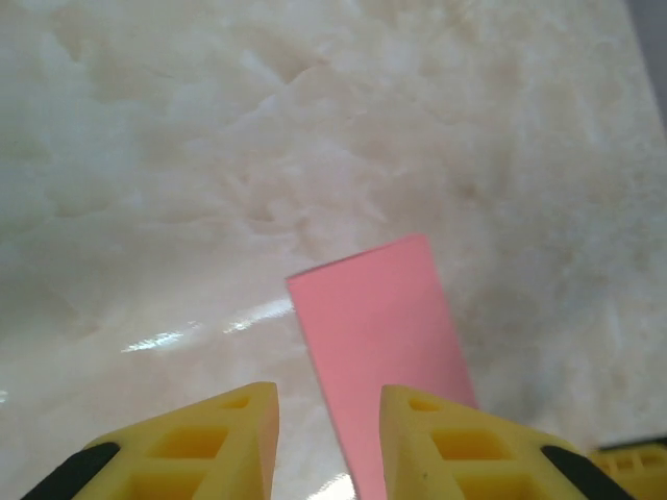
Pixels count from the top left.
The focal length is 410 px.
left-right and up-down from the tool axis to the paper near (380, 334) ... right 0.03 meters; down 0.06 meters
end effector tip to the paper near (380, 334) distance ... 0.13 meters
